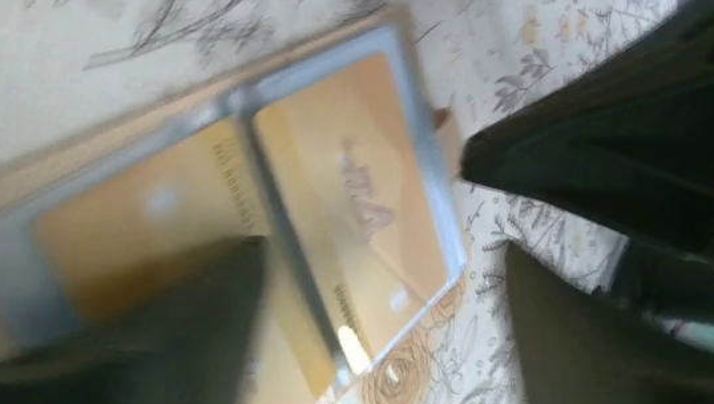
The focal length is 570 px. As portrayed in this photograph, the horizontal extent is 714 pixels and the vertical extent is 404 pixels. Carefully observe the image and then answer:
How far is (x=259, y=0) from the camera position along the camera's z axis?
0.516 feet

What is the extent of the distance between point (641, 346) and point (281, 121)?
0.344ft

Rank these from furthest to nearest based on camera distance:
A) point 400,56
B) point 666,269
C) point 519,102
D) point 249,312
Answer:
point 666,269, point 519,102, point 400,56, point 249,312

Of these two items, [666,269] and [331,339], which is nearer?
[331,339]

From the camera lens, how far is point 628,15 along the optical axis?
0.398 meters

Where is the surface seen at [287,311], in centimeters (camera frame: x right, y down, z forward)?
(-1.9, 3.0, 16.1)

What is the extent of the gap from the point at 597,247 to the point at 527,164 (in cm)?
21.2

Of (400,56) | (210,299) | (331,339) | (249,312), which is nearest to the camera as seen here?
(210,299)

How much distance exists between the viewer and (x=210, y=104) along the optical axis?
14.7 cm

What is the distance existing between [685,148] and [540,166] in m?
0.042

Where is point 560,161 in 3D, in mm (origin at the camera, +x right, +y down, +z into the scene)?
(63, -13, 172)

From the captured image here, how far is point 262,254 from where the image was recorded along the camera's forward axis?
15.0 cm

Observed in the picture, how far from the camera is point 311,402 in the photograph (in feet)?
0.571

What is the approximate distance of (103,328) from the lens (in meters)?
0.091

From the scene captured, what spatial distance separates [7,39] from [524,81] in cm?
22.5

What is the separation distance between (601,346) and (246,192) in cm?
10.1

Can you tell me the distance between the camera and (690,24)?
0.151 m

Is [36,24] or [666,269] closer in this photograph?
[36,24]

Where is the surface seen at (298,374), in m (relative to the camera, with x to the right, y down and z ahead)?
(-0.016, 0.049, 0.168)

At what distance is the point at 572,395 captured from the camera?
0.091 meters

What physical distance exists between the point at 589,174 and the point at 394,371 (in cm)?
9.6

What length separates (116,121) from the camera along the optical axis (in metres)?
0.130
